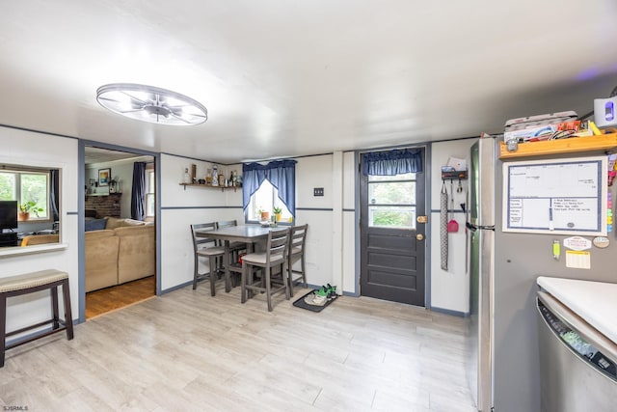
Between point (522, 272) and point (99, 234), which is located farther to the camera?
point (99, 234)

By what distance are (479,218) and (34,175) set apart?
12.6 ft

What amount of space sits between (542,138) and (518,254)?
2.10 feet

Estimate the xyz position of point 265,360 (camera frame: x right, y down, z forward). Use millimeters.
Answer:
(-362, 1301, 2102)

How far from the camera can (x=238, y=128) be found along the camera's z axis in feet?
7.95

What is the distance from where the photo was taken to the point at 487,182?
4.76 ft

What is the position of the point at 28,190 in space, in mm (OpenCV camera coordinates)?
(-2663, -147, 2369)

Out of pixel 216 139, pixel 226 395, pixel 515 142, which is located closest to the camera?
pixel 515 142

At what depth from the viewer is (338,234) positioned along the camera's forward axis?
3.55m

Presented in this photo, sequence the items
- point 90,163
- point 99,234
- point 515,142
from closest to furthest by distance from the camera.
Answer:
point 515,142
point 99,234
point 90,163

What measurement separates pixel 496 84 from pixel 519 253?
1.01 meters

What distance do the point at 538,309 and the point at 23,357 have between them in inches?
149

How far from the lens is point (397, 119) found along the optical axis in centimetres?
217

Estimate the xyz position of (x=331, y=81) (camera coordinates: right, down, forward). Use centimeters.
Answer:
(13, -73, 147)

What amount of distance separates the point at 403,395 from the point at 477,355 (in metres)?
0.58

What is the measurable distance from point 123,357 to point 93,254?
6.84 feet

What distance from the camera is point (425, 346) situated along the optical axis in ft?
7.48

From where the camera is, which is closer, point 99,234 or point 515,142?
point 515,142

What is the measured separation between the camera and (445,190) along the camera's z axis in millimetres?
2932

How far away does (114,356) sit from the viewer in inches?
84.2

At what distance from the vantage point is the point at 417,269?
124 inches

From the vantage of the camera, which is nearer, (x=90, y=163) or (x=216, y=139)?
(x=216, y=139)

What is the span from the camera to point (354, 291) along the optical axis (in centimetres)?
349
